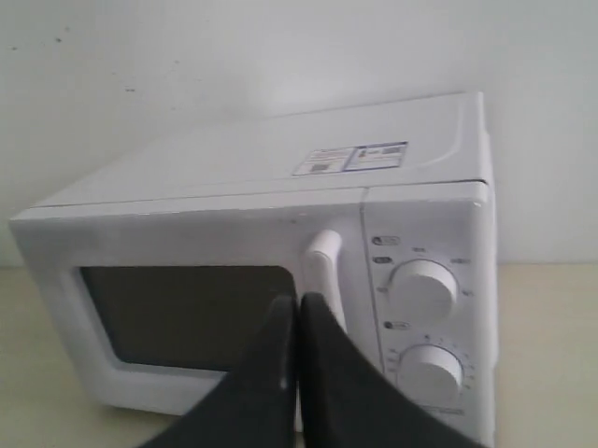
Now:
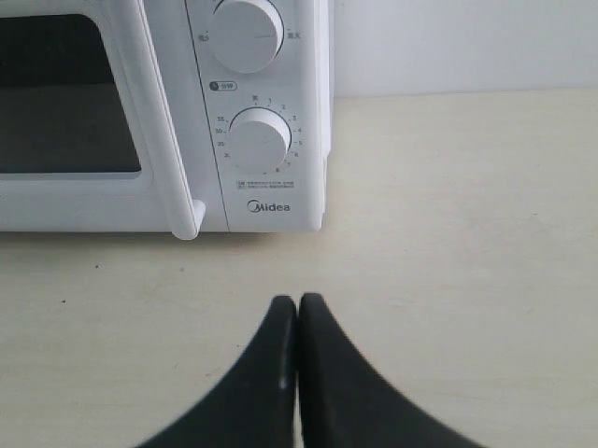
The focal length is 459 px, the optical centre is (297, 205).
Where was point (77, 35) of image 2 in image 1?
[274, 279]
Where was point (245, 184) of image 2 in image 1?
hidden
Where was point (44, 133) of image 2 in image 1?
[237, 342]
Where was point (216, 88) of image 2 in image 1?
[390, 326]
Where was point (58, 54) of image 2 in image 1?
[257, 290]
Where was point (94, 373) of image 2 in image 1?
out of view
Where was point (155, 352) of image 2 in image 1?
out of view
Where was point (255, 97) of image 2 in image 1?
[427, 336]
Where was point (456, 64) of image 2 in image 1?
out of view
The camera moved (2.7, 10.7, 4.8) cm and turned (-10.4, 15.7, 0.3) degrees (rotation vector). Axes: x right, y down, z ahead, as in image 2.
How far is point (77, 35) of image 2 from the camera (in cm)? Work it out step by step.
In image 1: (274, 279)
Lens distortion: small
With the camera's turn undone = (274, 279) rotated by (10.4, -15.7, -0.3) degrees = (144, 197)
Disparity in y = 197 − 35 = 162 px
Pixels from centre = 197 − 205 = -8 px
Depth = (focal length × move down − pixels from centre × move ahead) ÷ disparity = (459 × 10.7 − (-8) × 4.8) ÷ 162 = (4911.3 − (-38.4)) ÷ 162 = 4949.7 ÷ 162 = 30.6 cm
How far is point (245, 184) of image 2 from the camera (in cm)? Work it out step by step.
In image 1: hidden, so can't triangulate
Estimated depth ≈ 36.2 cm
